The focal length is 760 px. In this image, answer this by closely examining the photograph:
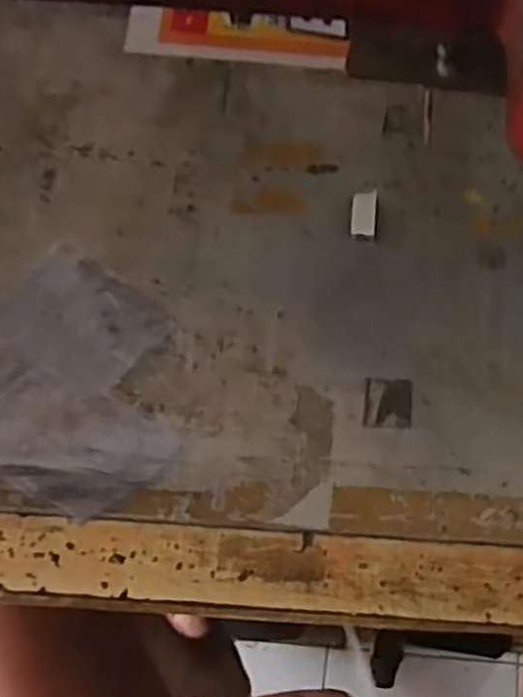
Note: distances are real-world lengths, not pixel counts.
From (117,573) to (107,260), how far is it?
16.2 cm

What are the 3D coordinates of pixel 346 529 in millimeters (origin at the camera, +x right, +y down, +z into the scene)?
(38, 81, 327)

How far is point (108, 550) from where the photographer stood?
339 millimetres

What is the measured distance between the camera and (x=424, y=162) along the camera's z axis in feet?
1.386

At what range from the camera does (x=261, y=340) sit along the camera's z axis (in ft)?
1.242

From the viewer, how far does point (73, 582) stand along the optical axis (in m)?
0.334

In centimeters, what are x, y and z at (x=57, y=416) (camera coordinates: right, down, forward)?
(-9.1, 3.4, 36.6)

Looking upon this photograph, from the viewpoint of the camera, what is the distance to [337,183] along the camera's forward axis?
42.2cm

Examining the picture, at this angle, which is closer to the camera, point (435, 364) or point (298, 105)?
point (435, 364)

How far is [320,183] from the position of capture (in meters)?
0.424

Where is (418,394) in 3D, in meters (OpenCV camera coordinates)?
(0.075, 0.023, 0.354)

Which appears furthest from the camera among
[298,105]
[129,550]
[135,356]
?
[298,105]

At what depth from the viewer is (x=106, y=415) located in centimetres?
36.6

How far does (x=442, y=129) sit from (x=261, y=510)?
9.25 inches

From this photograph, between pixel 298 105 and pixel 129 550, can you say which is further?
pixel 298 105

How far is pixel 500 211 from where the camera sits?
1.317 ft

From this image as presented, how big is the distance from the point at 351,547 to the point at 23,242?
23.4cm

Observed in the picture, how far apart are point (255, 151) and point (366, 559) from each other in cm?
23.4

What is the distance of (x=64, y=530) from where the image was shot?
0.345 meters

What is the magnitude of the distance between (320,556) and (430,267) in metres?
0.159

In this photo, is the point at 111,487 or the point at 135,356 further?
the point at 135,356

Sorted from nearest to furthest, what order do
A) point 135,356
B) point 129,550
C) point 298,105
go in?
point 129,550
point 135,356
point 298,105

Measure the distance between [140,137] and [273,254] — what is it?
4.24 inches
